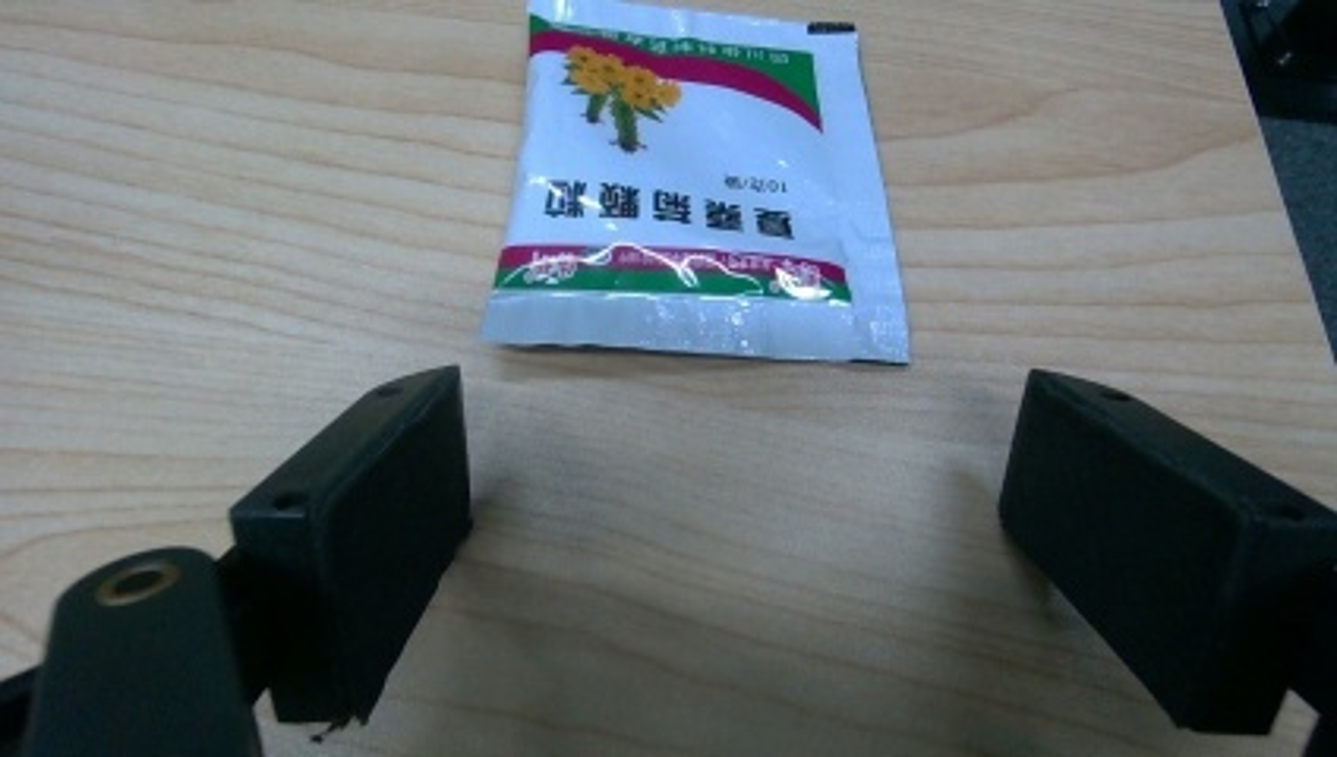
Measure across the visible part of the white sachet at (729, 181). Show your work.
Physical size: about 6.9 cm
Endpoints: (519, 171), (885, 189)
Size in pixels = sqrt((885 - 519)^2 + (189 - 171)^2) = 366 px
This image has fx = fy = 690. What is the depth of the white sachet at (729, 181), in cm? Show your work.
Depth = focal length * physical size / size in pixels = 690 * 6.9 / 366 = 13.0 cm
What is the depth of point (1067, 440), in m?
0.078
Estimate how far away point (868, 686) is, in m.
0.092
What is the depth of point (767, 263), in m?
0.117
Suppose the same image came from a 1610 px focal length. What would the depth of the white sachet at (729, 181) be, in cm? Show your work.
Depth = focal length * physical size / size in pixels = 1610 * 6.9 / 366 = 30.4 cm
